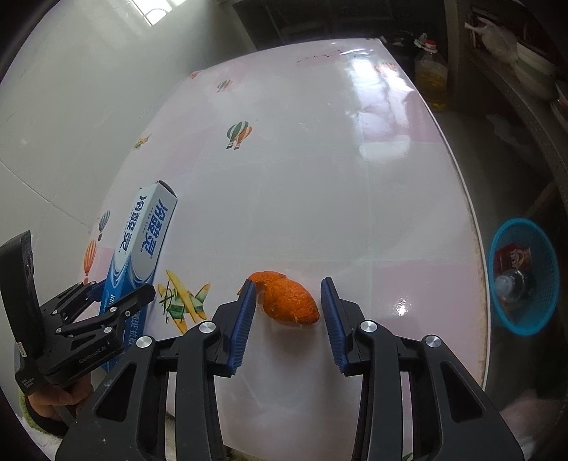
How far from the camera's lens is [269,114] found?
0.715 feet

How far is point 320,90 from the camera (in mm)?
212

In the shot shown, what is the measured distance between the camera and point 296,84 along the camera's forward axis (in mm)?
235

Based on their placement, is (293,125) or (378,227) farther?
(293,125)

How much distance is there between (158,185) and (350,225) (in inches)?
6.99

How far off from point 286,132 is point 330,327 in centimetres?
17.3

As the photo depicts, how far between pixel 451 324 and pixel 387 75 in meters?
0.26

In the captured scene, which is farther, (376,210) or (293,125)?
(293,125)

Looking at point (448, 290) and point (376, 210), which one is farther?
point (376, 210)

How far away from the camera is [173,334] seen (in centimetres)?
13.6

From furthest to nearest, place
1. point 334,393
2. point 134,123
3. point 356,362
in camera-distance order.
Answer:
point 134,123
point 334,393
point 356,362

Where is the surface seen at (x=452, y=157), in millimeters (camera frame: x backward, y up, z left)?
(-128, 58, -123)

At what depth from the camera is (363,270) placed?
0.383 feet

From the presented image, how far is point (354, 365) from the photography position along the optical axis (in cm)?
6.3

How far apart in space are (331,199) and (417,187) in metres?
0.06

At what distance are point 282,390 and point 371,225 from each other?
111 mm

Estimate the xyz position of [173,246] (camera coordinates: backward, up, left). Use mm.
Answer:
(-176, -13, 105)

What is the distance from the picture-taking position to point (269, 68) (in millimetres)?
296

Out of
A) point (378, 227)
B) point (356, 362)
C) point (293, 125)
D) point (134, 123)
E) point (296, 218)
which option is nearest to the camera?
point (356, 362)

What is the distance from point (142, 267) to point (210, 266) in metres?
0.07

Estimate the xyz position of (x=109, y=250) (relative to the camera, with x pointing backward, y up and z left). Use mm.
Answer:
(-222, -24, 250)

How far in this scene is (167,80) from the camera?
0.46 metres

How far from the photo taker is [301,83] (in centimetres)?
23.3
